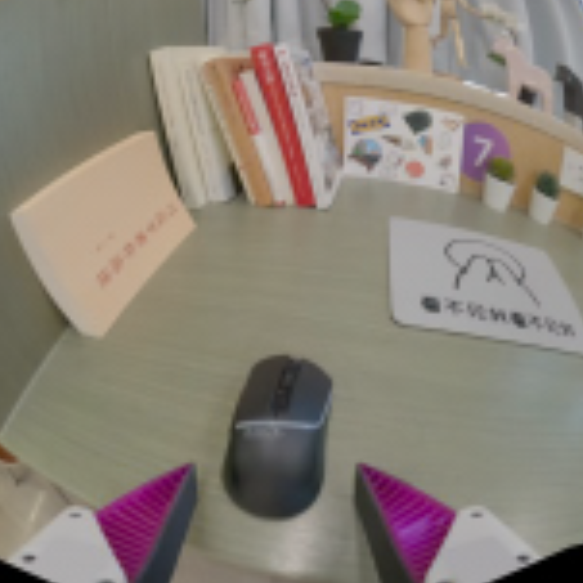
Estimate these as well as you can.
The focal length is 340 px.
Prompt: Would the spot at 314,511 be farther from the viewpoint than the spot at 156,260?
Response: No

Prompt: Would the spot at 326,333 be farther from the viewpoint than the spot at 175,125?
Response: No

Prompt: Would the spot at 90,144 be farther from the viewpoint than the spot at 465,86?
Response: No

